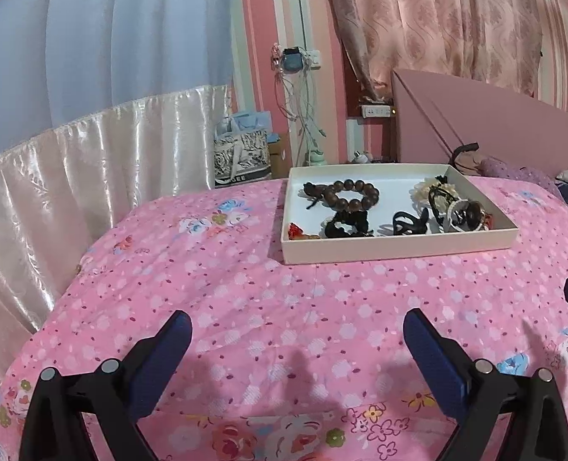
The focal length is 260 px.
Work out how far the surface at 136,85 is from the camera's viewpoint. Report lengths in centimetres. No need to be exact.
46 cm.
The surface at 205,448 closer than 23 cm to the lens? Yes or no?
Yes.
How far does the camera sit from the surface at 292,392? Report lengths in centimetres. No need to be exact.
17 cm.
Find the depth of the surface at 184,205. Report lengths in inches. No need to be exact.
19 in.
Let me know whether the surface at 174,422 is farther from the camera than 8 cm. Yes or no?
Yes.
